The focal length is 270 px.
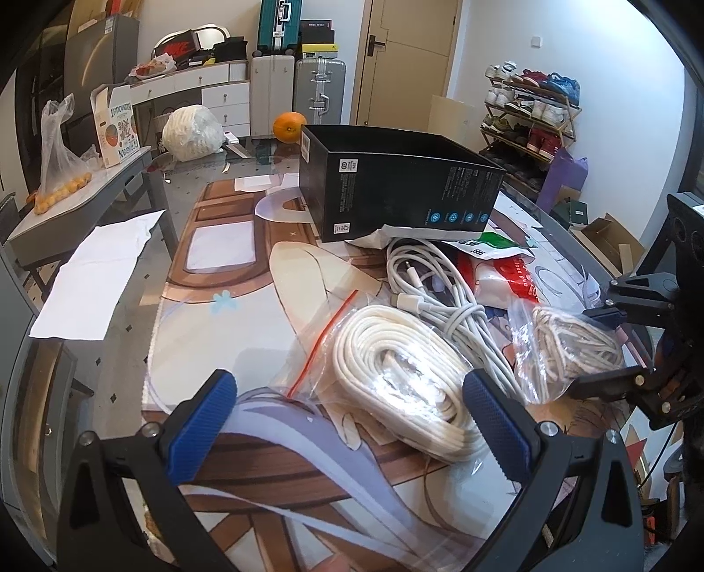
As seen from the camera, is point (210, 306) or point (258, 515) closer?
point (258, 515)

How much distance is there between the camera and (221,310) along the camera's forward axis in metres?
0.153

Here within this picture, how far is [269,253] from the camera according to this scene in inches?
7.78

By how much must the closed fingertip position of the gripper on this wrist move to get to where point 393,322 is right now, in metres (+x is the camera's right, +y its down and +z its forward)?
(0.023, -0.019, 0.011)

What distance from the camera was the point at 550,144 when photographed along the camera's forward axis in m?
1.060

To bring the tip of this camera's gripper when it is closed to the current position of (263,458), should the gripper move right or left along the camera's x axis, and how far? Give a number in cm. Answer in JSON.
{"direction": "left", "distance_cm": 3.8}

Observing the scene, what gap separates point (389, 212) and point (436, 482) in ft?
0.619

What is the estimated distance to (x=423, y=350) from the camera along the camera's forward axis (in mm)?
129

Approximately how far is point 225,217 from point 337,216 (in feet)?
0.378

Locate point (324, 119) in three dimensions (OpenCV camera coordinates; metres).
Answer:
(-0.187, -1.232, 1.631)

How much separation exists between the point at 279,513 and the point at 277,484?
0.013 meters

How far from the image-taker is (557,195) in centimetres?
107.9

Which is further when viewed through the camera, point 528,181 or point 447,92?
point 447,92

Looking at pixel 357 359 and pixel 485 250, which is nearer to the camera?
pixel 357 359

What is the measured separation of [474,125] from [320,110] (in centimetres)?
136.6

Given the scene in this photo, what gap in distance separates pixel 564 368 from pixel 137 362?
24.9 centimetres

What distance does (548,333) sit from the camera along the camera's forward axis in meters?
0.133

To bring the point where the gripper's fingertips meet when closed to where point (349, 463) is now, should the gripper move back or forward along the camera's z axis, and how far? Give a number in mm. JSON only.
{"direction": "back", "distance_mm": 29}

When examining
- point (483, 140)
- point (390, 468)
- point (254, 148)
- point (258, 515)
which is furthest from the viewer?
point (483, 140)

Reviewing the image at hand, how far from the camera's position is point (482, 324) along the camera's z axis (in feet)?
0.469

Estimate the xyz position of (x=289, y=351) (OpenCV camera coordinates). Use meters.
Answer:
(-0.033, 0.032, 0.140)

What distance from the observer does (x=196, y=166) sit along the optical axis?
34.6 cm

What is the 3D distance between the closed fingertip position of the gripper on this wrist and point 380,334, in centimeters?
2.1

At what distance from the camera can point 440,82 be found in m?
1.945

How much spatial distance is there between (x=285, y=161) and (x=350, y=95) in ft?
7.259

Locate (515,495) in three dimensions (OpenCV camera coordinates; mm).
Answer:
(82, 101, 87)

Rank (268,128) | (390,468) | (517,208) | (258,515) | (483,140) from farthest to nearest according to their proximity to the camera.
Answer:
(483,140) > (268,128) > (517,208) > (390,468) > (258,515)
